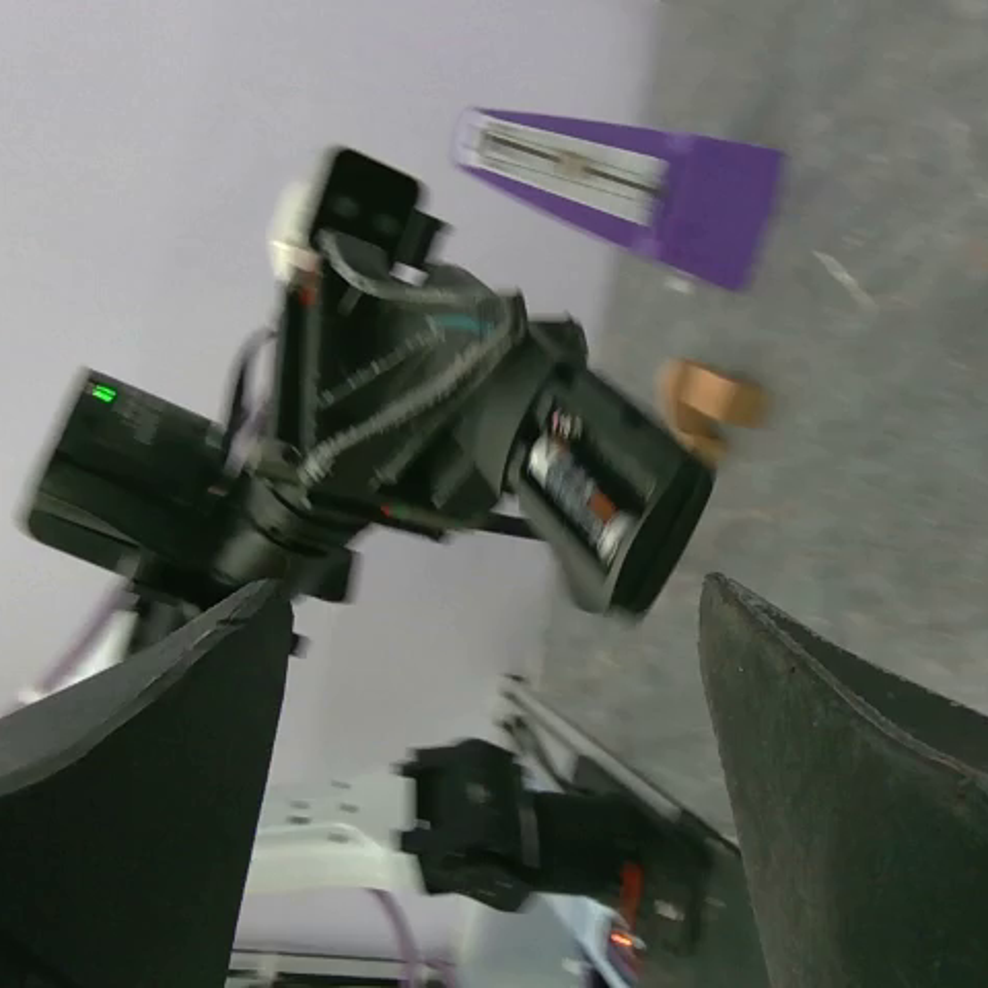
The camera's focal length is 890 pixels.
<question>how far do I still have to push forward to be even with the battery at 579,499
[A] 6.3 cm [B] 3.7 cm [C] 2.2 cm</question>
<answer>B</answer>
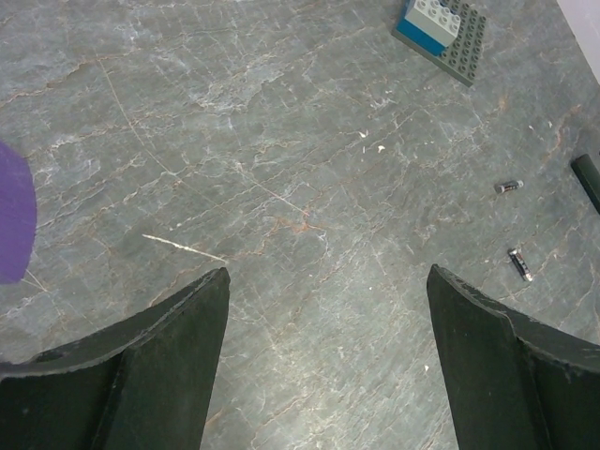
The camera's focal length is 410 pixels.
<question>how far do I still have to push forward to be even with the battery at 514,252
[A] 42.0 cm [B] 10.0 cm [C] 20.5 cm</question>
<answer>C</answer>
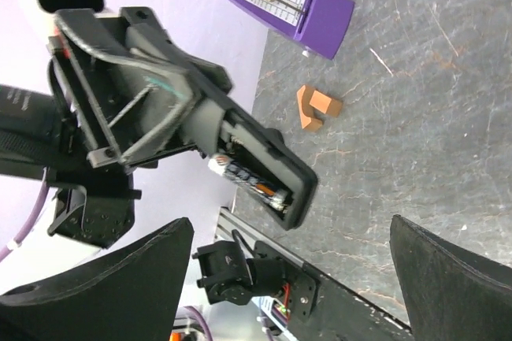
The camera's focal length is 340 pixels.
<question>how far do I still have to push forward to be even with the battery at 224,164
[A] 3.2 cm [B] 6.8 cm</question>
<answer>A</answer>
